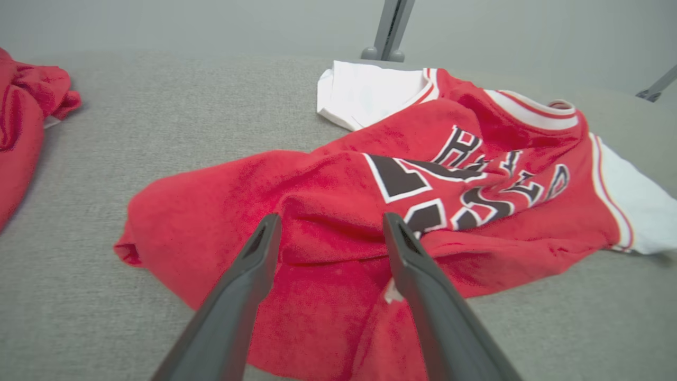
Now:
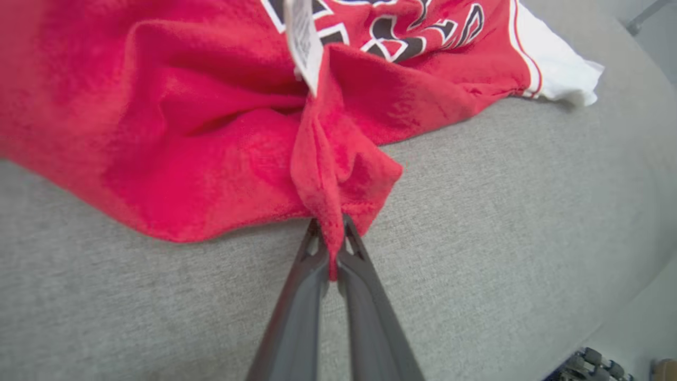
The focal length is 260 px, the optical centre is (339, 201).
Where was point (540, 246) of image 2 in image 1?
out of view
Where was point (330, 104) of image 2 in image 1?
hidden
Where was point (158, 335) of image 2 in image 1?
out of view
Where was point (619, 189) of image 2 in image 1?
out of view
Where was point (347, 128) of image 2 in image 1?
hidden
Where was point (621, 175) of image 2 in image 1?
out of view
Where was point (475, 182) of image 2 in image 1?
[561, 347]
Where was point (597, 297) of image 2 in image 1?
out of view
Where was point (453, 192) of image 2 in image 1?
[537, 358]
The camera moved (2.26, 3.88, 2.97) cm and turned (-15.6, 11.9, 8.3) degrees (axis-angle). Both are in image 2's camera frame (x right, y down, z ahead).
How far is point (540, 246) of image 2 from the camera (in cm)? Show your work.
Match in image 1: out of view, so can't triangulate
Estimated depth: about 17.6 cm
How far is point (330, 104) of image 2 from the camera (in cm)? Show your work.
Match in image 1: hidden, so can't triangulate
Estimated depth: about 12.1 cm
